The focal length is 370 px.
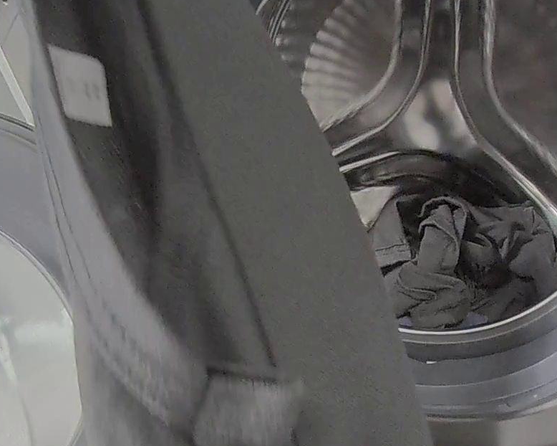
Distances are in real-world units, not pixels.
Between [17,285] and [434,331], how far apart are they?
35.9 centimetres

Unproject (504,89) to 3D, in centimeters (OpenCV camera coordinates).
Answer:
(25.3, -15.9, 40.2)

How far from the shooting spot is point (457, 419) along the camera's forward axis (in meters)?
0.237

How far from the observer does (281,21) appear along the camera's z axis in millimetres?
490

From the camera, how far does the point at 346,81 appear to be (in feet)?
1.595

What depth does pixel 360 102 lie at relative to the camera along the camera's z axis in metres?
0.485

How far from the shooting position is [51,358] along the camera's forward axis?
0.854 ft

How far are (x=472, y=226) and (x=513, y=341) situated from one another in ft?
0.448

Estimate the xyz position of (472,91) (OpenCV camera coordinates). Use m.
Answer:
(0.218, -0.154, 0.413)

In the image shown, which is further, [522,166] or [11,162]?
[522,166]

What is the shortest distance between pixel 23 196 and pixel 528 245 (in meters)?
0.488

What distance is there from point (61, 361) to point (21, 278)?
79 mm

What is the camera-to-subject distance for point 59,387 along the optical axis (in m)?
0.261

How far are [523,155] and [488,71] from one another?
0.100 metres

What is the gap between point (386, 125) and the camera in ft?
1.558

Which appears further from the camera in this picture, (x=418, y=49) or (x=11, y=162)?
(x=418, y=49)

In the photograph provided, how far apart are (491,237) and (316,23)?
33.0cm

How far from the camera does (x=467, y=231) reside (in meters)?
0.360

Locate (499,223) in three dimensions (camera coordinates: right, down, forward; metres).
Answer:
(0.230, -0.010, 0.376)

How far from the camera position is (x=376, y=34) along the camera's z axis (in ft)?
1.472
